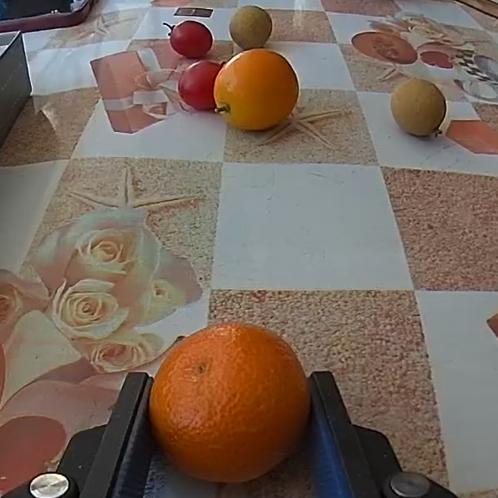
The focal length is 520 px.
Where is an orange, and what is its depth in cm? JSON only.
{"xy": [228, 409], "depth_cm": 9.8}
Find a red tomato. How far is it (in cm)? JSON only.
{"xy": [195, 81], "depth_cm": 22.0}
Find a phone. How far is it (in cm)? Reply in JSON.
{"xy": [70, 5], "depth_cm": 34.4}
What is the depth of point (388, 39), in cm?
29.9
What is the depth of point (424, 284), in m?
0.15
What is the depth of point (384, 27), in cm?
31.6
